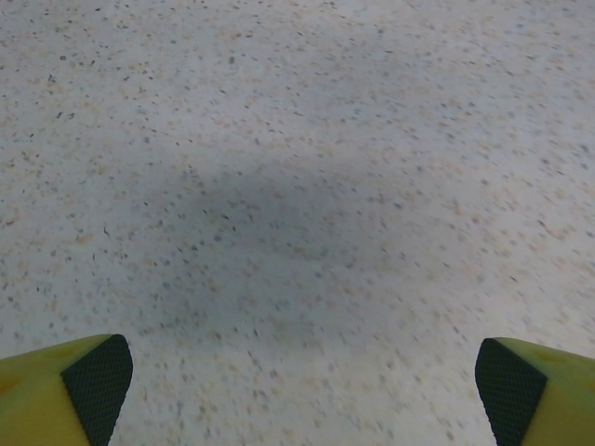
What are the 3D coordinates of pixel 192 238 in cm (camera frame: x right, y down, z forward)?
(-5.2, 0.8, 18.2)

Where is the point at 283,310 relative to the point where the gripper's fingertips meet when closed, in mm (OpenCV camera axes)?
(-8, 8, 79)

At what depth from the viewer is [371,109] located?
0.21 m

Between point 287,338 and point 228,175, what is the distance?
0.09 m

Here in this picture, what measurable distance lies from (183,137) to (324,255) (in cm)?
10.1

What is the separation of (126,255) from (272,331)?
0.08 metres

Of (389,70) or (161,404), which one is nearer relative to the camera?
(161,404)

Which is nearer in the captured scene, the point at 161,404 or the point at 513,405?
the point at 513,405

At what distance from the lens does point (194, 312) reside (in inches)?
6.70

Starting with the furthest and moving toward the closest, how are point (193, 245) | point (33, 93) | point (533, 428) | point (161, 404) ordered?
1. point (33, 93)
2. point (193, 245)
3. point (161, 404)
4. point (533, 428)

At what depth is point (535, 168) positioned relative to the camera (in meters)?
0.20

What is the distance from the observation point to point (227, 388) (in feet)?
0.53

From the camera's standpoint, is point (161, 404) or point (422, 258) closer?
point (161, 404)

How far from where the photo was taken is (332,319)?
0.17 metres

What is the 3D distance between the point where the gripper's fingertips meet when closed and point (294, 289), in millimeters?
83

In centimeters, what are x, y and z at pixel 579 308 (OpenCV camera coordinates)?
(14.1, 4.3, 17.8)

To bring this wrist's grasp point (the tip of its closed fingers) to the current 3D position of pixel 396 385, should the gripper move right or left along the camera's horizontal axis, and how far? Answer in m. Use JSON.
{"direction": "right", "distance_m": 0.044}

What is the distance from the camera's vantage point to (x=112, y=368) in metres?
0.09

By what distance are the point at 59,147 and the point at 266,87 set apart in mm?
118

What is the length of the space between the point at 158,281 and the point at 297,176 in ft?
0.29

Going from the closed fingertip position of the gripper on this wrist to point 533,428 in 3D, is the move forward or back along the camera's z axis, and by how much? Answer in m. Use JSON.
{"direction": "back", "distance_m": 0.021}

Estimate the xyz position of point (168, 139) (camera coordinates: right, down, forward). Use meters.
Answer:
(-0.071, -0.046, 0.199)

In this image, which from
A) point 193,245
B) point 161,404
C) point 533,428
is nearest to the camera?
point 533,428

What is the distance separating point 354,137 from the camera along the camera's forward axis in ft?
0.67

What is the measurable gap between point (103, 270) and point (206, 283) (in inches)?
2.00

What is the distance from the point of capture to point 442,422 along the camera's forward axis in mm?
160

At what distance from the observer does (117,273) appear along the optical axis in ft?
0.57
